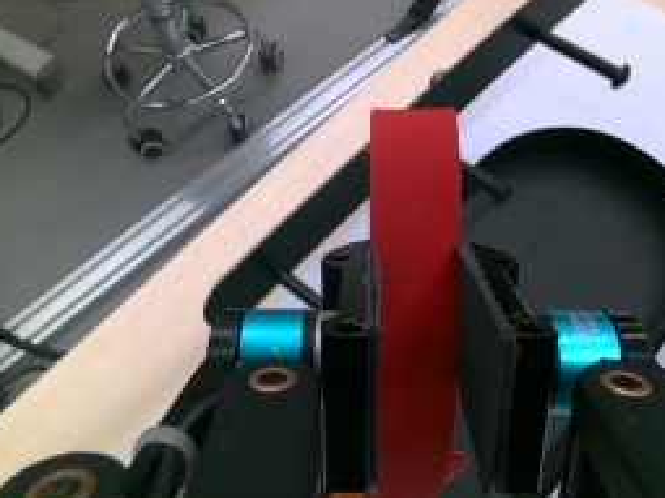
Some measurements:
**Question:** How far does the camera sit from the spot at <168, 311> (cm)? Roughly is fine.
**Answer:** Looks like 40 centimetres.

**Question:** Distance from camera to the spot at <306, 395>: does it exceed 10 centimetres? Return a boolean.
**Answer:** false

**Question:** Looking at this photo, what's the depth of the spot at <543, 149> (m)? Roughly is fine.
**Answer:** Its depth is about 0.39 metres.

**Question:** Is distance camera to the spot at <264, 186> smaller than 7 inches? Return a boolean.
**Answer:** false

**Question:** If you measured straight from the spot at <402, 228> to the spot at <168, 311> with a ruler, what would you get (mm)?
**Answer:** Somewhere around 328 millimetres.

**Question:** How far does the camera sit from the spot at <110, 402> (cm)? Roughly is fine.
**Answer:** It's 37 centimetres away.

